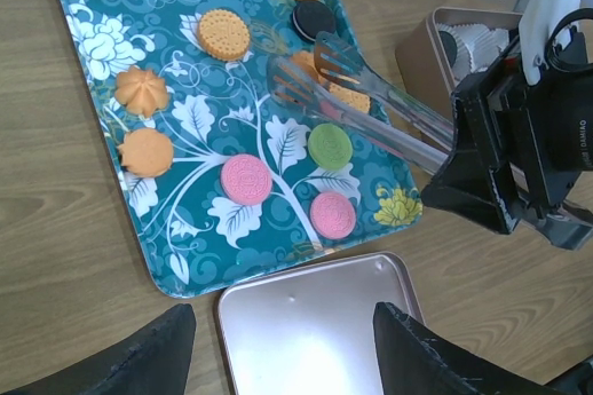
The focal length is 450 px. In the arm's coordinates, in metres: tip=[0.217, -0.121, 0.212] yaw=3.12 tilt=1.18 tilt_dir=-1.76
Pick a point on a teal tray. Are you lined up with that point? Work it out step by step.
Teal tray: at (204, 243)
Where the gripper would land if lowered vertically: (185, 352)
Gap right in the picture ≈ 0.009 m
Gap up in the picture ≈ 0.085 m
Picture right, in the arm's axes = (cos(yaw), sin(yaw)) = (cos(3.12), sin(3.12)) = (-1.000, 0.022)
Picture up, in the arm's axes = (-sin(yaw), cos(yaw)) = (-0.022, -1.000)
Move = gap right × picture right + gap up × picture up = 0.009 × (-1.000, 0.022) + 0.085 × (-0.022, -1.000) = (-0.011, -0.085) m
Target = tip + move = (0.217, -0.121) + (-0.011, -0.085) = (0.206, -0.206) m
Length of the move = √((-0.011)² + (-0.085)²) = 0.086 m
Lined up (within 0.02 m)? 0.086 ≥ 0.02, so no
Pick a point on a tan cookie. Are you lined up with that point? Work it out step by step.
Tan cookie: at (142, 92)
Where the gripper would land if lowered vertically: (185, 352)
Gap right in the picture ≈ -0.048 m
Gap up in the picture ≈ 0.200 m
Picture right, in the arm's axes = (cos(yaw), sin(yaw)) = (cos(3.12), sin(3.12)) = (-1.000, 0.022)
Picture up, in the arm's axes = (-sin(yaw), cos(yaw)) = (-0.022, -1.000)
Move = gap right × picture right + gap up × picture up = -0.048 × (-1.000, 0.022) + 0.200 × (-0.022, -1.000) = (0.044, -0.201) m
Target = tip + move = (0.217, -0.121) + (0.044, -0.201) = (0.261, -0.322) m
Length of the move = √(0.044² + (-0.201)²) = 0.206 m
Lined up (within 0.02 m)? 0.206 ≥ 0.02, so no
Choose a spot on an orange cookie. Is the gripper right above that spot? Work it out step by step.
Orange cookie: at (223, 34)
Where the gripper would land if lowered vertically: (185, 352)
Gap right in the picture ≈ 0.014 m
Gap up in the picture ≈ 0.274 m
Picture right, in the arm's axes = (cos(yaw), sin(yaw)) = (cos(3.12), sin(3.12)) = (-1.000, 0.022)
Picture up, in the arm's axes = (-sin(yaw), cos(yaw)) = (-0.022, -1.000)
Move = gap right × picture right + gap up × picture up = 0.014 × (-1.000, 0.022) + 0.274 × (-0.022, -1.000) = (-0.020, -0.274) m
Target = tip + move = (0.217, -0.121) + (-0.020, -0.274) = (0.197, -0.395) m
Length of the move = √((-0.020)² + (-0.274)²) = 0.275 m
Lined up (within 0.02 m)? 0.275 ≥ 0.02, so no
